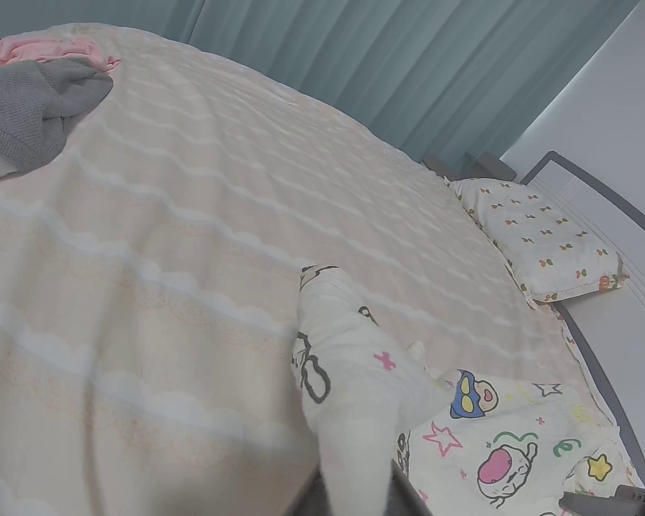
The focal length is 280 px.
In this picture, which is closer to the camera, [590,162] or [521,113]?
[590,162]

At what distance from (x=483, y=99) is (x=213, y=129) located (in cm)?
146.6

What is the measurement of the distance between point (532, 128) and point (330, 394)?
1.80 m

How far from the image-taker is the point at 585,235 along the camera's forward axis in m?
0.69

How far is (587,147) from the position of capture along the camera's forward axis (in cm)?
88.1

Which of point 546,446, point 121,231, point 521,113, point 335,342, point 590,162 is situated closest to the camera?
point 335,342

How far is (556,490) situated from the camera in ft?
0.33

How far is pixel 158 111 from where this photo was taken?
0.37 meters

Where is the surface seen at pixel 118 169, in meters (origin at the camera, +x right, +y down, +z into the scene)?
(-0.192, -0.089, 0.236)

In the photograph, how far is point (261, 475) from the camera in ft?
0.38

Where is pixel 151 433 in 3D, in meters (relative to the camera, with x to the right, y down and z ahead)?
(-0.086, 0.080, 0.109)

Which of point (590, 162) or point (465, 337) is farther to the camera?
point (590, 162)

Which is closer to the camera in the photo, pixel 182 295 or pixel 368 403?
pixel 368 403

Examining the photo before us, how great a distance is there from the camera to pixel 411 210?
22.05 inches

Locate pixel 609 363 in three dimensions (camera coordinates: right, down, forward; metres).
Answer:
(0.841, 0.274, 0.529)

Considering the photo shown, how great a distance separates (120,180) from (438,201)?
2.517ft

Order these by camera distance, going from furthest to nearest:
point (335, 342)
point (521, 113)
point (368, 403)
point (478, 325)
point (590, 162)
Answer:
1. point (521, 113)
2. point (590, 162)
3. point (478, 325)
4. point (335, 342)
5. point (368, 403)

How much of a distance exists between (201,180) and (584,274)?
0.94 meters

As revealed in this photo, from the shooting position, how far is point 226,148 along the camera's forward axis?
365mm

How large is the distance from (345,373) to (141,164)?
0.29 metres

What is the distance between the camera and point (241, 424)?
132 millimetres

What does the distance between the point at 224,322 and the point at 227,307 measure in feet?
0.04

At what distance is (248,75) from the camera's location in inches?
32.80
